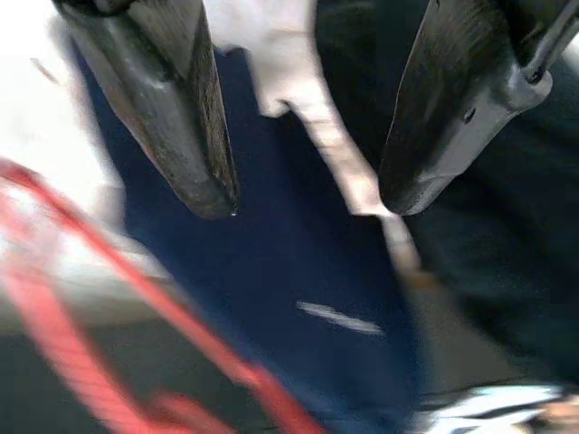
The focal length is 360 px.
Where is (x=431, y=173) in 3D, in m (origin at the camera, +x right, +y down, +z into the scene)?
(0.030, -0.011, 0.076)

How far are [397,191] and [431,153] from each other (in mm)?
20

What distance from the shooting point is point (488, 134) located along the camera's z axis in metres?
0.07

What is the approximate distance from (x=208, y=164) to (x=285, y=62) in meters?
0.79

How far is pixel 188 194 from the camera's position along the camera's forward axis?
0.268 feet

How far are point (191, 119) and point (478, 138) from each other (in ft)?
0.17

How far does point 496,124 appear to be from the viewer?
64mm

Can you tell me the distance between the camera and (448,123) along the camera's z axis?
0.214 ft

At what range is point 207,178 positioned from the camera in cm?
7.5

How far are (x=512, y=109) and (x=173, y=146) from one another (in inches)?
2.36

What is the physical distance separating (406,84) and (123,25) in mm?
57

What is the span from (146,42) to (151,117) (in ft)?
0.04

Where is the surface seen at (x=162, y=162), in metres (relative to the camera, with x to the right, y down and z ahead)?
(-0.024, -0.012, 0.068)

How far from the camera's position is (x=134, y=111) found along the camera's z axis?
62 mm

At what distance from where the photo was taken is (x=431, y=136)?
0.07m

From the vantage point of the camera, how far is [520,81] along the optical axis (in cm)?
6.0

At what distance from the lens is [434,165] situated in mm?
74

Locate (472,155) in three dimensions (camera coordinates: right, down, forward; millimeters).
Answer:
(35, -14, 69)
